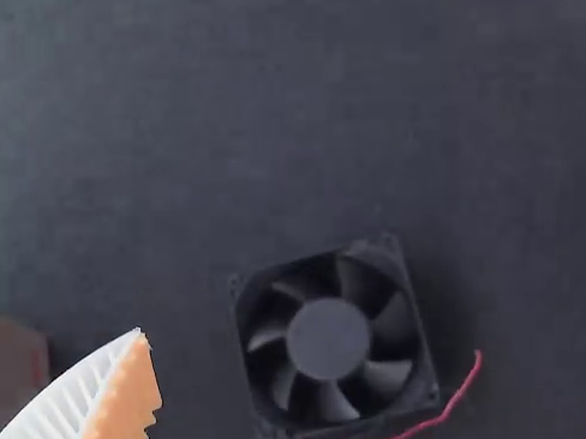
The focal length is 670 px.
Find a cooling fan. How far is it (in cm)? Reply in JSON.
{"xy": [340, 370], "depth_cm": 32.0}
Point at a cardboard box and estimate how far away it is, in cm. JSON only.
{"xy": [23, 348], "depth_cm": 33.9}
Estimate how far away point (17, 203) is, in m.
0.411
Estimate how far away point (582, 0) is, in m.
0.427
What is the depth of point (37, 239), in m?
0.398
